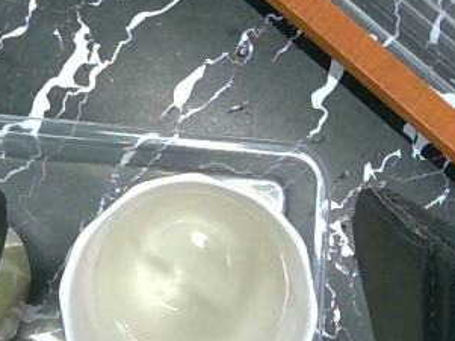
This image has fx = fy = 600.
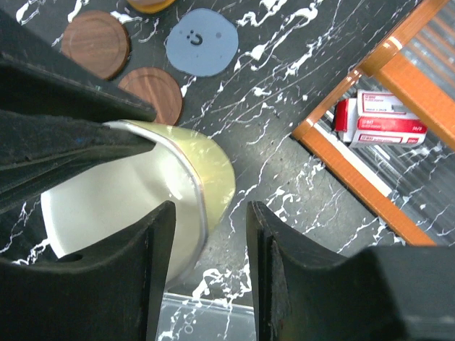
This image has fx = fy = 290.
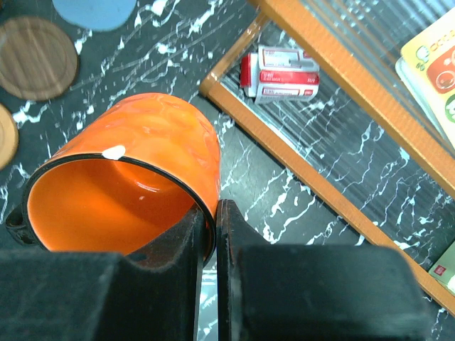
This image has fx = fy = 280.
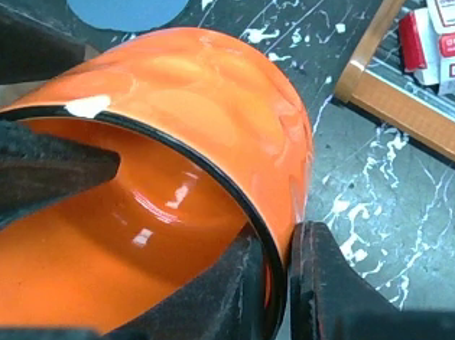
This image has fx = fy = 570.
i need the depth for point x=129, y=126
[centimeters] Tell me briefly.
Estimated at 11.9 cm.

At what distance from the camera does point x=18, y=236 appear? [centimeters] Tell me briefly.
17.1 cm.

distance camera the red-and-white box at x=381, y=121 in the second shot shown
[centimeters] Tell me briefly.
Roughly 29.6 cm from the viewpoint.

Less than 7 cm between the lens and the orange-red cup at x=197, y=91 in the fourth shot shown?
No.

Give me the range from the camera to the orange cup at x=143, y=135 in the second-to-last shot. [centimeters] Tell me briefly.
That's 12.3 cm.

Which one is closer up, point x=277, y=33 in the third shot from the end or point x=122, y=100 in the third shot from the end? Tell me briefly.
Point x=122, y=100 in the third shot from the end is closer to the camera.

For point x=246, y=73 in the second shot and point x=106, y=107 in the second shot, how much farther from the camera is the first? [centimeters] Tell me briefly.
23.3 cm behind.

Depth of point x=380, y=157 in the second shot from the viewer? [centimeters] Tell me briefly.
It's 33.5 cm away.

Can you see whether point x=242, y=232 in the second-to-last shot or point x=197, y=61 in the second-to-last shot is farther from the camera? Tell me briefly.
Point x=197, y=61 in the second-to-last shot is farther.

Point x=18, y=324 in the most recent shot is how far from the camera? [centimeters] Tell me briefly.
About 16.3 cm.

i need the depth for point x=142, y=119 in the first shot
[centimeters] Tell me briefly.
It's 30.8 cm away.

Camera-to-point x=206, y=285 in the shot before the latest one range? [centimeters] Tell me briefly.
The camera is 34.8 cm from point x=206, y=285 in the shot before the latest one.

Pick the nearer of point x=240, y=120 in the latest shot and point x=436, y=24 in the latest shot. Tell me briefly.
It's point x=240, y=120 in the latest shot.

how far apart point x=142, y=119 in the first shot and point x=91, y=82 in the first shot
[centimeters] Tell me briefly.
Roughly 3.3 cm.

